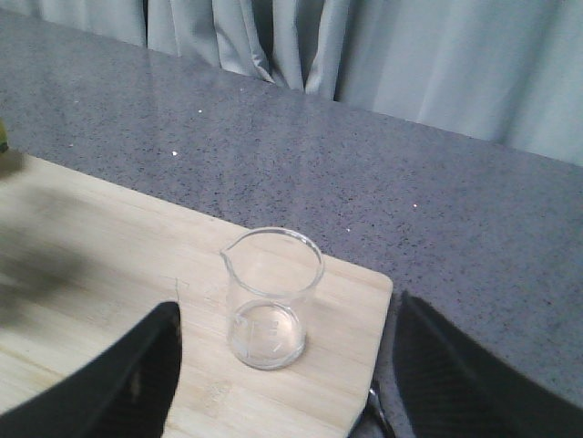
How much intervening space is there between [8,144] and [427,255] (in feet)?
1.259

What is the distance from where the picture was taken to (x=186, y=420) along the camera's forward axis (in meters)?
0.211

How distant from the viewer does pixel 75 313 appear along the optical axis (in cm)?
25.4

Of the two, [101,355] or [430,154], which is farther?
[430,154]

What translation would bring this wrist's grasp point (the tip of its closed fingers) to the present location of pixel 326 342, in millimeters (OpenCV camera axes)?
(18, 45, 140)

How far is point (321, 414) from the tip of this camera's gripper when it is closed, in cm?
12.5

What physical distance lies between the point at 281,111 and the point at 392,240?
24.8 centimetres

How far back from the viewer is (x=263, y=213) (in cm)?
37.8

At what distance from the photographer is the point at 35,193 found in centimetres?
33.2

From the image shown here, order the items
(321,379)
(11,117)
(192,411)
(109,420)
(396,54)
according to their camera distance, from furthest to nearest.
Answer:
(396,54)
(11,117)
(321,379)
(192,411)
(109,420)

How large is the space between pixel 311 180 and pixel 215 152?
10.1 centimetres

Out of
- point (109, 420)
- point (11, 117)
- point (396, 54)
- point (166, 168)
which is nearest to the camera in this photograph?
point (109, 420)

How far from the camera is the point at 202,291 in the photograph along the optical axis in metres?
0.279

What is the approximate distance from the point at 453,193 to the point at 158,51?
1.518ft

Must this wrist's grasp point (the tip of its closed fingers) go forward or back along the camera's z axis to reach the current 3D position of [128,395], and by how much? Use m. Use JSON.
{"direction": "back", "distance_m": 0.038}

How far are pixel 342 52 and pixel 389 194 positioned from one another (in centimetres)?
23.8

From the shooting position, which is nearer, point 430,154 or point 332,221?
point 332,221

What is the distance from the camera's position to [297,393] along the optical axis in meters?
0.229

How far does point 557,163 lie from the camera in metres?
0.524

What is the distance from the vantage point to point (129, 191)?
34.8 cm

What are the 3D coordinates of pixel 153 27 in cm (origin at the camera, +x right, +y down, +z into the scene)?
(-20.1, -25.7, 63.8)

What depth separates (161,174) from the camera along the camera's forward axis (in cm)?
40.4

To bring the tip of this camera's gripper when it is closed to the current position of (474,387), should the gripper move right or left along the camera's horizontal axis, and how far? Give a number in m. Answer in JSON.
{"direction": "right", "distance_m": 0.030}

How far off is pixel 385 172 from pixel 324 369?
0.264 metres

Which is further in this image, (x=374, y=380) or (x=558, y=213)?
(x=558, y=213)

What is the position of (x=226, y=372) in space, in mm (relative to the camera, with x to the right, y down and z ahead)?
(-36, 85, 234)

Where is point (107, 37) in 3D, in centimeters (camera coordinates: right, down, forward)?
(-28.0, -25.5, 67.1)
